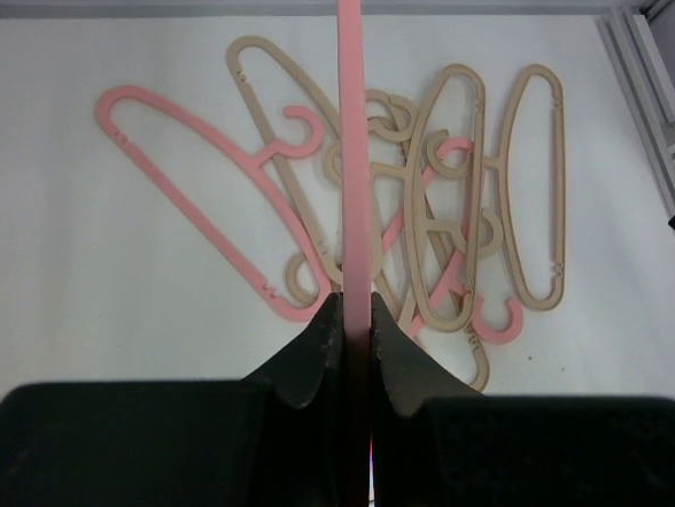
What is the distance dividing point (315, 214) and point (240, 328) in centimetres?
18.1

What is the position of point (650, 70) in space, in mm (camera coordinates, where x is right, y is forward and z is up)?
(538, 739, 314)

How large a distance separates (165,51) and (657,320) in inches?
32.79

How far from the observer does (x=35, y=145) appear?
59.6 cm

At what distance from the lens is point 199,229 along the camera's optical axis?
0.59 m

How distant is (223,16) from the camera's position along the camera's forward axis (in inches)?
27.21

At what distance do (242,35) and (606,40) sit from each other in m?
0.65

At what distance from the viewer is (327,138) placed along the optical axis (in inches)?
25.57

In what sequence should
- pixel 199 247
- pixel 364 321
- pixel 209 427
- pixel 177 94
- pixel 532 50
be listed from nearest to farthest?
1. pixel 209 427
2. pixel 364 321
3. pixel 199 247
4. pixel 177 94
5. pixel 532 50

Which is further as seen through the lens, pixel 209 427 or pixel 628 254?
pixel 628 254

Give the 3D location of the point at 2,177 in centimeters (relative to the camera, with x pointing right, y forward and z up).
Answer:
(-42.7, 57.9, 9.7)

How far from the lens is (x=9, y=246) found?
0.56m

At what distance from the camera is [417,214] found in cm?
61.9

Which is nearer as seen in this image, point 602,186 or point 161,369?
point 161,369

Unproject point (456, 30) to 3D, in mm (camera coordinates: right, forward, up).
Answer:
(202, 746, 379)

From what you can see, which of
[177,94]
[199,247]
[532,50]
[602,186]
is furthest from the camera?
[532,50]

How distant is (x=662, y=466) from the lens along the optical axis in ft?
0.10

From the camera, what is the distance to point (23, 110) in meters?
0.61

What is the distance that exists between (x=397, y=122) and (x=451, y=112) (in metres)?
0.10

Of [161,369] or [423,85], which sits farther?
[423,85]

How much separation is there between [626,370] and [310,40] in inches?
26.78

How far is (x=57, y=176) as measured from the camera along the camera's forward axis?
0.59m

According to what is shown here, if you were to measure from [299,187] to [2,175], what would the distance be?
377 mm
